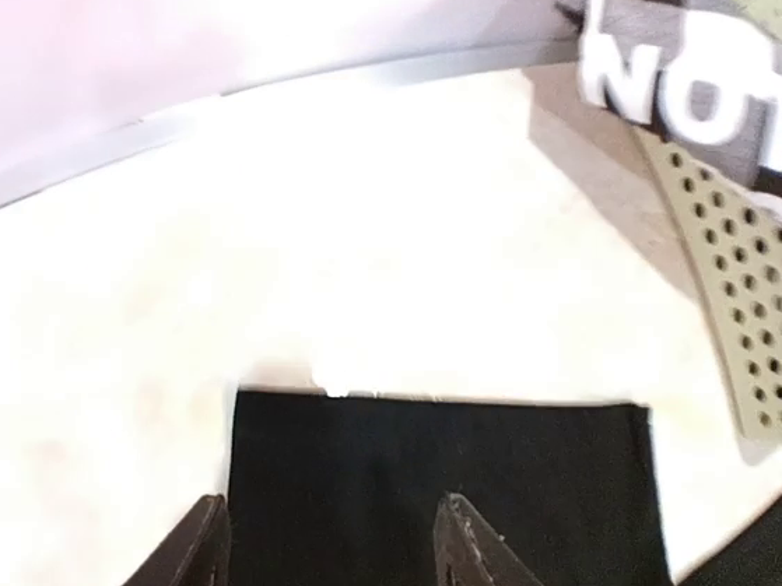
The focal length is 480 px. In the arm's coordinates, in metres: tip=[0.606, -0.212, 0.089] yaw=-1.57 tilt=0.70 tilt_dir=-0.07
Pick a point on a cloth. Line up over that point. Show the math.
Cloth: pixel (677, 58)
Spot straight below the gripper: (319, 465)
Gap right in the picture ~ 0.136 m
Gap up in the picture ~ 0.144 m
Picture right, in the arm's axes = (cos(yaw), sin(yaw)) = (cos(-1.57), sin(-1.57)) = (0.001, -1.000)
Picture up, in the arm's axes = (-sin(yaw), cos(yaw)) = (1.000, 0.001)
Move = gap right * picture right + gap up * picture up = 0.136 * (0.001, -1.000) + 0.144 * (1.000, 0.001) = (0.144, -0.136) m
Target = tip + move = (0.606, -0.212) + (0.144, -0.136) = (0.750, -0.348) m
Distance to move = sqrt(0.144**2 + (-0.136)**2) = 0.198 m
Lined up already (within 0.02 m)? 0.198 >= 0.02, so no
